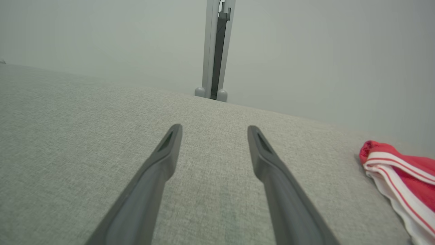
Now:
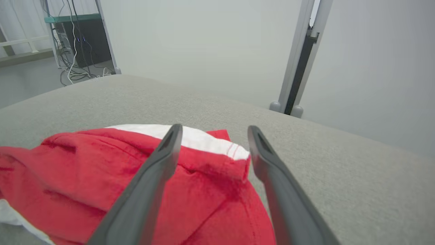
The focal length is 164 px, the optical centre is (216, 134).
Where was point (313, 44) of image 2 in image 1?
[227, 21]
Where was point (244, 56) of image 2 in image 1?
[156, 36]
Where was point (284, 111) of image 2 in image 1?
[210, 96]
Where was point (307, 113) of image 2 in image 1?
[231, 96]
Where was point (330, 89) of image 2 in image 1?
[249, 71]
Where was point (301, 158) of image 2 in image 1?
[188, 143]
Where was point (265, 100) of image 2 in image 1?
[189, 86]
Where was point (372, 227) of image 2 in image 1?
[263, 229]
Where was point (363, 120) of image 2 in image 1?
[281, 101]
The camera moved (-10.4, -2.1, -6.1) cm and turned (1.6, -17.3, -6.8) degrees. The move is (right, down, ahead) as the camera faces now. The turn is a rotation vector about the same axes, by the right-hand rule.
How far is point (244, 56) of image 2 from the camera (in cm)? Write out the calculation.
In image 1: (156, 36)
Lens distortion: small
Without the rotation = (156, 36) rotated by (-1.6, 17.3, 6.8) degrees = (219, 44)
Parallax in x = 219 - 244 = -25 px
Pixels from centre = 219 - 216 = 3 px
Depth = (focal length · move right - pixels from centre · move ahead) / parallax = (164 · (-10.4) - 3 · (-6.1)) / (-25) = (-1705.6 - (-18.3)) / (-25) = -1687.3 / (-25) = 67.5 cm
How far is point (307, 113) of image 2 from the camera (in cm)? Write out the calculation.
In image 1: (231, 96)
Lens distortion: small
Without the rotation = (231, 96) rotated by (-1.6, 17.3, 6.8) degrees = (288, 103)
Parallax in x = 288 - 307 = -19 px
Pixels from centre = 288 - 216 = 72 px
Depth = (focal length · move right - pixels from centre · move ahead) / parallax = (164 · (-10.4) - 72 · (-6.1)) / (-19) = (-1705.6 - (-439.2)) / (-19) = -1266.4 / (-19) = 66.7 cm
